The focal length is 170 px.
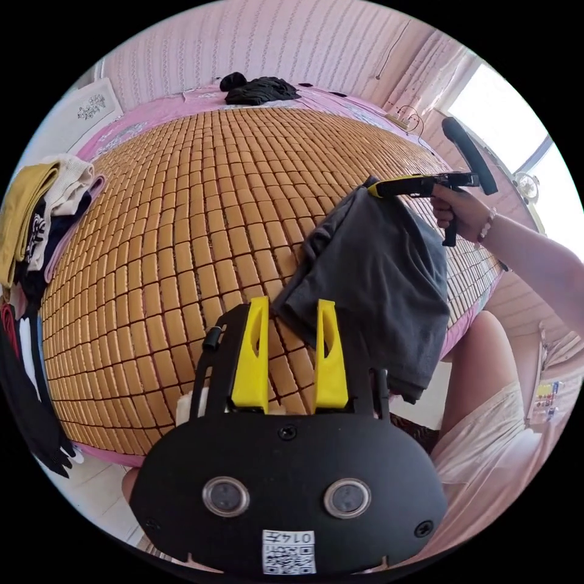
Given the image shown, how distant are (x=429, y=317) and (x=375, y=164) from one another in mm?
403

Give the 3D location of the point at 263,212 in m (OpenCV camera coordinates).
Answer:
(-0.043, -0.114, 0.212)

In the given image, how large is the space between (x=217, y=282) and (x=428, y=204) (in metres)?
0.52

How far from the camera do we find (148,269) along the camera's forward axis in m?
0.16

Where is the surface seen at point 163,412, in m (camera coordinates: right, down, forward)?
(-0.140, 0.122, 0.124)

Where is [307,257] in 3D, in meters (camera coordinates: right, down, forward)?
(0.015, -0.048, 0.202)

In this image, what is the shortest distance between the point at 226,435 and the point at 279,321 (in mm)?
135

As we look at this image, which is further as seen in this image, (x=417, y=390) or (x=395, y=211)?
(x=395, y=211)

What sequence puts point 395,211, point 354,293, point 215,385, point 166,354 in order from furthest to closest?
point 395,211
point 354,293
point 166,354
point 215,385

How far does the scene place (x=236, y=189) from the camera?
0.717 feet

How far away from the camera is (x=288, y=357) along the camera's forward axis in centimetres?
16.7

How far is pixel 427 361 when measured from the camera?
18.6 cm

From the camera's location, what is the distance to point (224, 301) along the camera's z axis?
0.565 feet

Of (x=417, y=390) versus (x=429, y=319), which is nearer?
(x=417, y=390)

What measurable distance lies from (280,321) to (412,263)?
215mm

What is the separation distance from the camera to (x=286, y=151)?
0.28 m

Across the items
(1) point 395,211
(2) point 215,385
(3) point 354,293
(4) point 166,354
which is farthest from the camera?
(1) point 395,211

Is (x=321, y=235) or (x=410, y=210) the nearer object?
(x=321, y=235)

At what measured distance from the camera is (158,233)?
17.6cm

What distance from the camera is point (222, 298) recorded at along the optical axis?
0.17 m

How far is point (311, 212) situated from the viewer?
22.8 centimetres

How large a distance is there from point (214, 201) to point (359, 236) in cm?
21.2

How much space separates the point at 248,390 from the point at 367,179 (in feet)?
1.26
